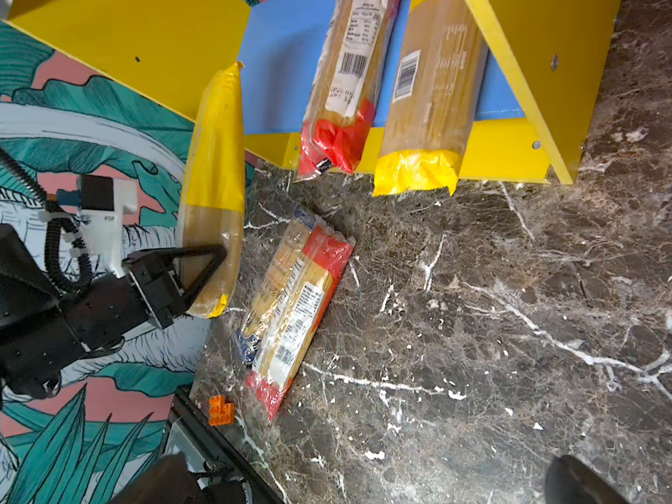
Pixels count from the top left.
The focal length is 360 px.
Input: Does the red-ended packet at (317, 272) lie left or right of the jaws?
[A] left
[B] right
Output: A
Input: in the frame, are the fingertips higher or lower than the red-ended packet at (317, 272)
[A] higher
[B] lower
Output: B
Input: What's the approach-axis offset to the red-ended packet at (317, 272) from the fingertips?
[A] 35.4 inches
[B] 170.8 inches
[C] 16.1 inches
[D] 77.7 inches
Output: C
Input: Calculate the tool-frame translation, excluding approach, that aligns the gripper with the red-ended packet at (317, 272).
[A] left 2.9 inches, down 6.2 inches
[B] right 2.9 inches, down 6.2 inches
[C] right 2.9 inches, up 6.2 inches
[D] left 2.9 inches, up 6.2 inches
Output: A
